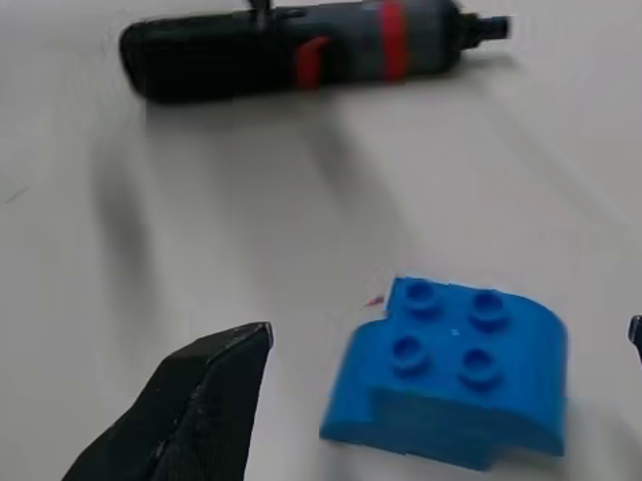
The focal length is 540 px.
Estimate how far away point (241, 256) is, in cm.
18.3
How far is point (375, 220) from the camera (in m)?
0.19
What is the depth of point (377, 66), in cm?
24.0
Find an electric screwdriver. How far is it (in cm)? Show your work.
Pixel: (310, 49)
Edge pixels: (120, 44), (459, 6)
Span in the image = √((459 - 120)² + (44 - 6)²) = 341 px
Real span ≈ 14.8 cm
Depth = focal length · real span / span in the image = 540 · 14.8 / 341 = 23.4 cm
